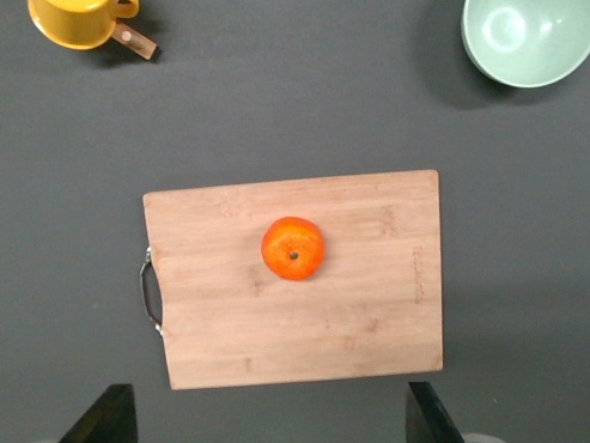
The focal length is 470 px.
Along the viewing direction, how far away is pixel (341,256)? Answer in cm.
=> approximately 52.9 cm
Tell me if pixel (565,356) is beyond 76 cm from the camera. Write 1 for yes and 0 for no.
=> 0
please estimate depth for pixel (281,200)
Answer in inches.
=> approximately 20.5 in
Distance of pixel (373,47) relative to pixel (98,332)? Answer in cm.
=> approximately 46.3 cm
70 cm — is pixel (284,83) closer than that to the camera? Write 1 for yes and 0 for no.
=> 1
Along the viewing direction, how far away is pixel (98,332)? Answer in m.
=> approximately 0.562 m
